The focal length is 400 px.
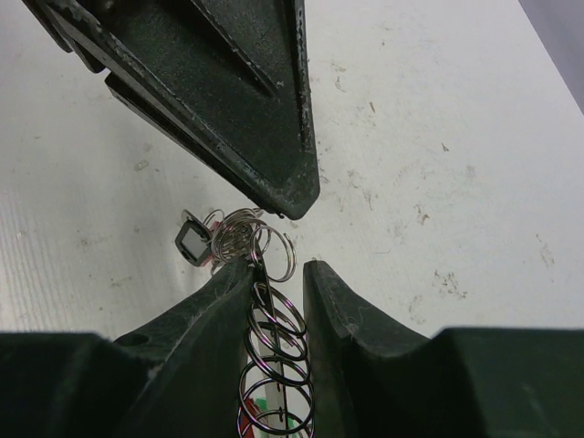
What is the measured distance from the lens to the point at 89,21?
8.5 cm

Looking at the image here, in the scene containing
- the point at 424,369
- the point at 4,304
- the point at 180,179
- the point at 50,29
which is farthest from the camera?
the point at 180,179

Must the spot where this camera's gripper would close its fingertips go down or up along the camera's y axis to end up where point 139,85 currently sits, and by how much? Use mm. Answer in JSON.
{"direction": "up", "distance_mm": 50}

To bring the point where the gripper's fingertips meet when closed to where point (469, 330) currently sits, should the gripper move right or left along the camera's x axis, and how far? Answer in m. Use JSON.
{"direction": "right", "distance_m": 0.021}

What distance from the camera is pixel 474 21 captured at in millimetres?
543

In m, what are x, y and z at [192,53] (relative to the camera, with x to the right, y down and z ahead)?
(-0.026, -0.043, 0.102)

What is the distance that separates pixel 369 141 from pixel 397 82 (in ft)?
0.318

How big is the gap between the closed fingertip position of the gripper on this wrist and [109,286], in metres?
0.167

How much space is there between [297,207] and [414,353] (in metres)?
0.081

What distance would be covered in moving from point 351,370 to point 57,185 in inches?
11.23

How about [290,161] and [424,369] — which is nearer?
[424,369]

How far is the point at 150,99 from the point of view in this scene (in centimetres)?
10.0

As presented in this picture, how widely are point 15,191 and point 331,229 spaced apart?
9.34 inches

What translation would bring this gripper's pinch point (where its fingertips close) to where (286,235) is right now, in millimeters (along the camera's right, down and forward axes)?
(1, -4, 172)

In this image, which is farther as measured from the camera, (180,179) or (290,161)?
(180,179)

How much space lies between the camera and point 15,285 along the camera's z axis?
0.244 m

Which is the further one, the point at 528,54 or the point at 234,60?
the point at 528,54

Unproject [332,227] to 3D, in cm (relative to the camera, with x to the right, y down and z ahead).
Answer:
(3.5, 0.7, 34.4)

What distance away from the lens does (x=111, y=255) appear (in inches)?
10.69

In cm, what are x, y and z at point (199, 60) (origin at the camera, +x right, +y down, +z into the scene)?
(-2.4, -4.1, 10.3)

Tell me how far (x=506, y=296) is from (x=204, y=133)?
1.250 ft

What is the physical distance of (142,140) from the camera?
30.9cm

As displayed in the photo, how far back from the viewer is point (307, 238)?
0.331 m

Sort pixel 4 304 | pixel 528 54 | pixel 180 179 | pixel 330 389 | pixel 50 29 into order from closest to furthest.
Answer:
1. pixel 330 389
2. pixel 50 29
3. pixel 4 304
4. pixel 180 179
5. pixel 528 54

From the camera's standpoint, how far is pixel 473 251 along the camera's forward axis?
0.393m

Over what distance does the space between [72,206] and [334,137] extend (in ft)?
0.762

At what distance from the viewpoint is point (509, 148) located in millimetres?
472
